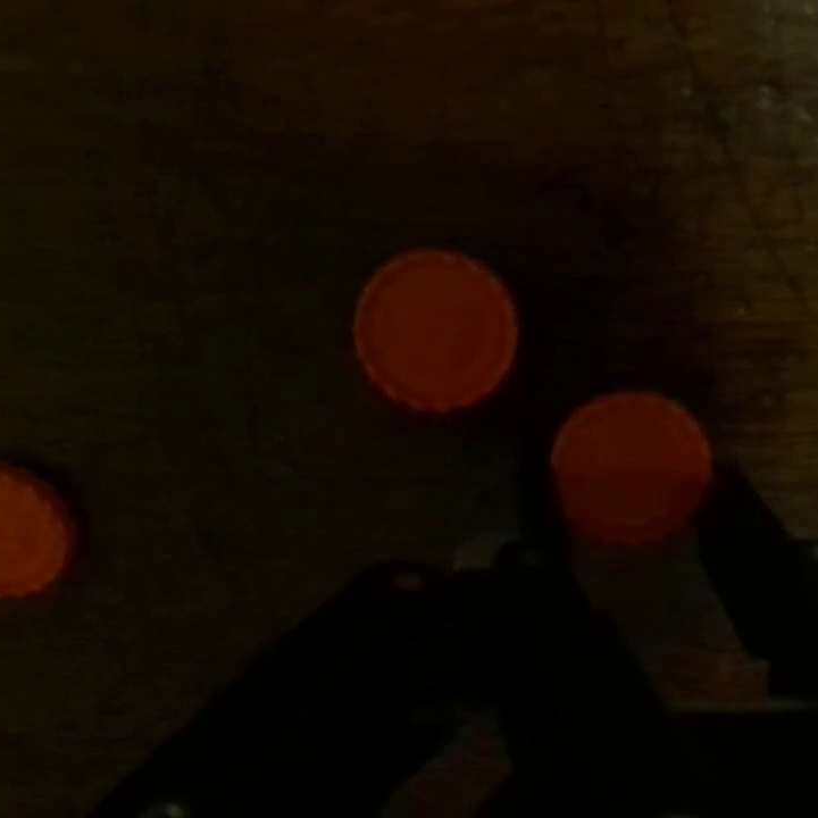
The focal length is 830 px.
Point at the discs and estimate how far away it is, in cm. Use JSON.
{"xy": [629, 468], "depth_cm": 15.1}
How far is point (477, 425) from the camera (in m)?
0.17
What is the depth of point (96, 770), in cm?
21.6
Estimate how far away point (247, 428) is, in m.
0.17
